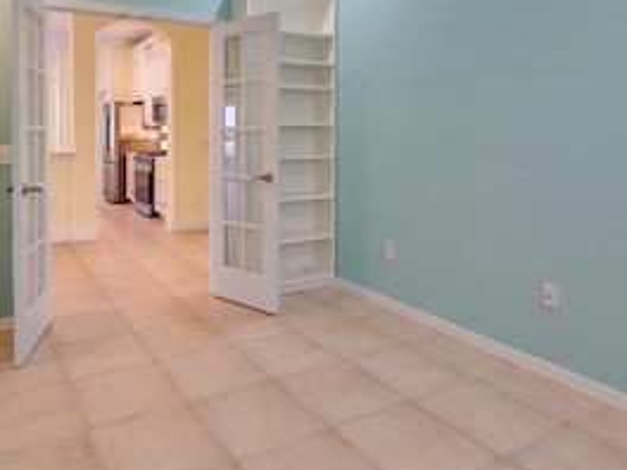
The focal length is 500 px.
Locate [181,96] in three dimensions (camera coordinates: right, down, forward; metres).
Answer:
(-1.76, -1.84, 6.13)

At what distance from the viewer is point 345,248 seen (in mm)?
4232

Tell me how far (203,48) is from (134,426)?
517 cm

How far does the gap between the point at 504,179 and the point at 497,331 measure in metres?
0.88

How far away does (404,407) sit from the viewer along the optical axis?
102 inches

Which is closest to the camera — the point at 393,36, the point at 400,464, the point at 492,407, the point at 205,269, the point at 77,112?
the point at 400,464

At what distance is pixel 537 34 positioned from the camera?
9.08ft

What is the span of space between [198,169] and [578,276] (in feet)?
15.6

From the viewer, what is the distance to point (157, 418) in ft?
7.66

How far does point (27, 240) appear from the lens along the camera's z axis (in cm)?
272

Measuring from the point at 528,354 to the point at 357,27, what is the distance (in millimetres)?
2500

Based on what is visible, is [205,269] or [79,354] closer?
[79,354]

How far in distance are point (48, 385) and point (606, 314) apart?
9.08 feet

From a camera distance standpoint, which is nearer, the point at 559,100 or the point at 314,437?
the point at 314,437

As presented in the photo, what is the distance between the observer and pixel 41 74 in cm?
283

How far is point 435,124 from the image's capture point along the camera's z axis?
338 cm

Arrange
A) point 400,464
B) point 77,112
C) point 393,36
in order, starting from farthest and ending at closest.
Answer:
point 77,112, point 393,36, point 400,464

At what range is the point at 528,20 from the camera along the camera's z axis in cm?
279

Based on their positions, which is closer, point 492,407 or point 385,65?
point 492,407

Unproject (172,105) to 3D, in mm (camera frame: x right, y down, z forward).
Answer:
(-1853, -1691, 6040)

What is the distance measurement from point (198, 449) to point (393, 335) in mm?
1591

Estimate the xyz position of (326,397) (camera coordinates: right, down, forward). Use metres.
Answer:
(0.02, 0.74, 2.62)

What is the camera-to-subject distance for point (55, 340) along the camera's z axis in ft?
9.98
